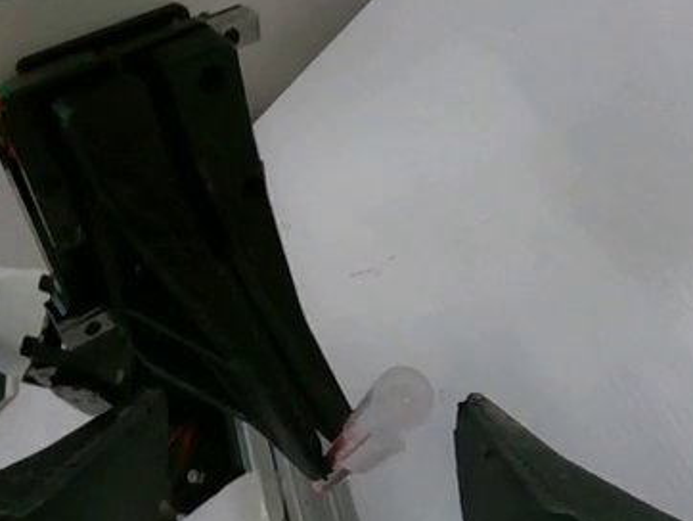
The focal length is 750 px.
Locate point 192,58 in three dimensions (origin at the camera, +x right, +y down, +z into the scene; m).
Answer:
(-0.040, -0.052, 0.196)

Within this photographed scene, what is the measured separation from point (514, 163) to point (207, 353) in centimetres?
31.3

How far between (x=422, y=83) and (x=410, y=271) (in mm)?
165

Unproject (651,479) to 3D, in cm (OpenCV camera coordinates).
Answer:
(14.0, 10.1, 33.9)

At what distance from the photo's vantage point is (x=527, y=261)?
44.2 cm

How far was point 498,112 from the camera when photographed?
515 mm

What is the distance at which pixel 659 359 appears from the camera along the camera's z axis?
1.188 ft

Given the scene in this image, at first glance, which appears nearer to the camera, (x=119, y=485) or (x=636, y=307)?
(x=119, y=485)

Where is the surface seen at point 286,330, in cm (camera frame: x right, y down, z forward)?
(-1.7, 2.0, 21.2)

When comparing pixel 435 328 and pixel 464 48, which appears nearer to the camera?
pixel 435 328

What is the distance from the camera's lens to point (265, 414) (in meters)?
0.22

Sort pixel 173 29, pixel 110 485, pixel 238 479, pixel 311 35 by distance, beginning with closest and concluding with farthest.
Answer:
pixel 110 485, pixel 173 29, pixel 238 479, pixel 311 35

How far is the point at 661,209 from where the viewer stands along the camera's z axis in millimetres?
397

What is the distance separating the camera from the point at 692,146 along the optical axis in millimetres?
401

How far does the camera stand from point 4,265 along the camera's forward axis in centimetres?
82.7

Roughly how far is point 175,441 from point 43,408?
11.33 inches

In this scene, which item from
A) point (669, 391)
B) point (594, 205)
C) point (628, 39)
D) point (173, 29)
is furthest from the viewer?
point (628, 39)

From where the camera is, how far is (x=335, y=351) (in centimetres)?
52.4

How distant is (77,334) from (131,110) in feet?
0.29

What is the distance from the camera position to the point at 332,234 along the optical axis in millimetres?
583

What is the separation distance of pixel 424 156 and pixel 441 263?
97 mm

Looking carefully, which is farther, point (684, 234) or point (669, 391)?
point (684, 234)

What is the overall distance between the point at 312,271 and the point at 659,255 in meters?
0.27
